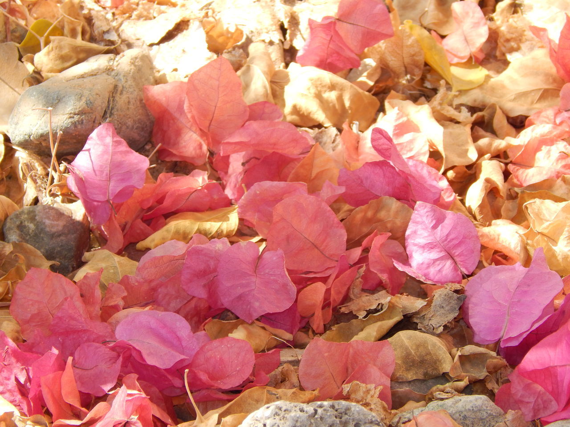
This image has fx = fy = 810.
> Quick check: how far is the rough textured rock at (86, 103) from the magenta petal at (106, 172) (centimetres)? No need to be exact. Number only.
4
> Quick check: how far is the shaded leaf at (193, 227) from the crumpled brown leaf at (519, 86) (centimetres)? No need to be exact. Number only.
16
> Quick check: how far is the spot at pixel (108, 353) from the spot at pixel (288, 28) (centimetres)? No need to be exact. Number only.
20
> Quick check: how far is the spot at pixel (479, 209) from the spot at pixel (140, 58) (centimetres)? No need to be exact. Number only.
16
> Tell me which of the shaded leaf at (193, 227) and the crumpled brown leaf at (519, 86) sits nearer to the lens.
shaded leaf
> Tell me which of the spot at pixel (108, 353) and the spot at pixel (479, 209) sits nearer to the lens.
spot at pixel (108, 353)
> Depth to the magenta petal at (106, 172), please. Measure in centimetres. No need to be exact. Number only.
30
